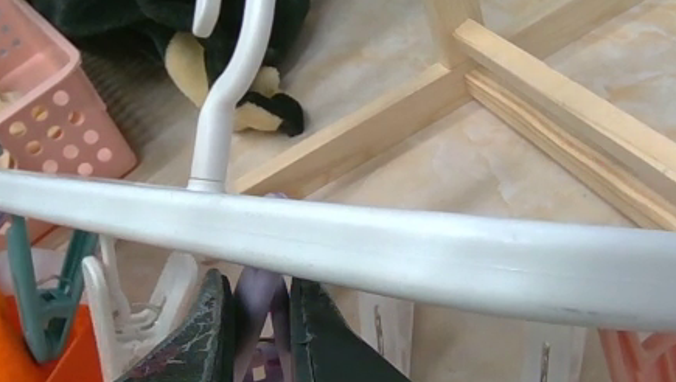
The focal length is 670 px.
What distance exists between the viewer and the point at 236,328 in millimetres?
106

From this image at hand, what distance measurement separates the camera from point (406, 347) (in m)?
0.263

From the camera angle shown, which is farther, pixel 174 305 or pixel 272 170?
pixel 272 170

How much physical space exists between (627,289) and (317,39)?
15.71 inches

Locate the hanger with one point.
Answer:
(381, 249)

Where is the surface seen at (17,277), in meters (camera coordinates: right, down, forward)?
(-0.122, 0.033, 0.246)

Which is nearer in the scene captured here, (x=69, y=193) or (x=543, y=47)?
(x=69, y=193)

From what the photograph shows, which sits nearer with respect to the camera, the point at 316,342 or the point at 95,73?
the point at 316,342

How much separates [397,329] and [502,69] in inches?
4.97

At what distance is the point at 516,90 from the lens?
0.307 meters

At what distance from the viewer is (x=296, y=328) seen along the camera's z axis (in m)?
0.110

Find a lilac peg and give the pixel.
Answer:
(257, 289)

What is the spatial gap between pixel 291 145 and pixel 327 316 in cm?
27.9

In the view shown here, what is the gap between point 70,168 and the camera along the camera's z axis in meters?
0.394

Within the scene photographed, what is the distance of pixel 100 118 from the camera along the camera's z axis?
392 mm

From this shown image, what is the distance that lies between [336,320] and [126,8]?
34.9 centimetres

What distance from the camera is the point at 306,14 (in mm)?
488

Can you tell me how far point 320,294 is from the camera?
4.88 inches

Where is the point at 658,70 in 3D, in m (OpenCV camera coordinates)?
(0.151, -0.057, 0.328)
